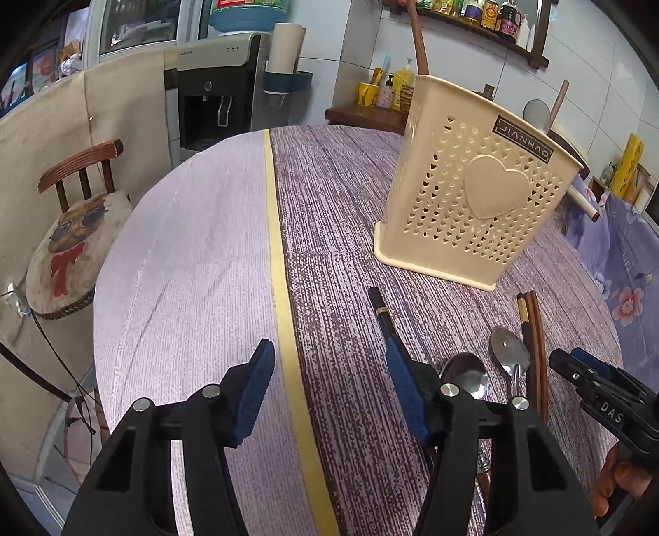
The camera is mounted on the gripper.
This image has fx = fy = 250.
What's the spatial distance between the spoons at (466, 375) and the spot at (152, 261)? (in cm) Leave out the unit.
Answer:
24.7
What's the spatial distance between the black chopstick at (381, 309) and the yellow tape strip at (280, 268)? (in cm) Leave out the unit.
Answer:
8.2
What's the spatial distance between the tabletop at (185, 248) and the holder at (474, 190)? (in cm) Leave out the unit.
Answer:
23.1
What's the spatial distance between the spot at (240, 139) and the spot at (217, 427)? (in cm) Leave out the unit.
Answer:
43.0
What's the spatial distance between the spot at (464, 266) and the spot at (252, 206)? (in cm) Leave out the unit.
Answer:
21.2
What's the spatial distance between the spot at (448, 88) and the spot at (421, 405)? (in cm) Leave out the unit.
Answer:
15.8
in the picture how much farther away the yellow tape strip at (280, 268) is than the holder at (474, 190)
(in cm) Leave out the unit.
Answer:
4.4
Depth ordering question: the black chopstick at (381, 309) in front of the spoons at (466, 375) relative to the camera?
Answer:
no
